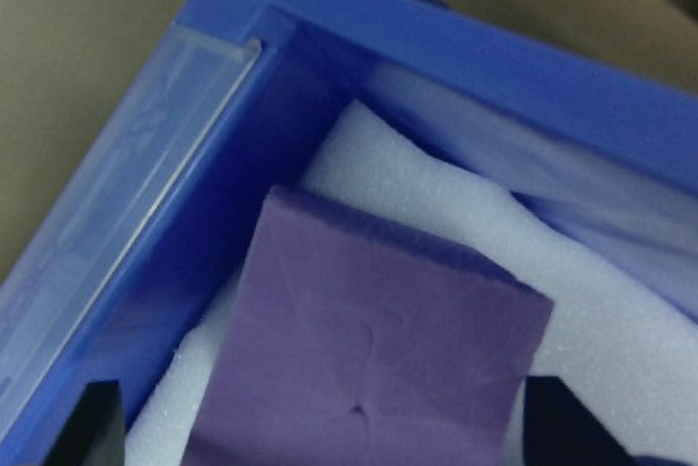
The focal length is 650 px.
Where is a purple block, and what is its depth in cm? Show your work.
Pixel: (371, 364)
Edges: (225, 333), (508, 424)
Apparent span = sqrt((508 - 225)^2 + (424 - 333)^2) = 297 px
Real span: about 5.8 cm
Depth = focal length * real span / apparent span = 650 * 5.8 / 297 = 12.7 cm
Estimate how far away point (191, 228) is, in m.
0.16
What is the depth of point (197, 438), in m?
0.13
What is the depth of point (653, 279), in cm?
16.6
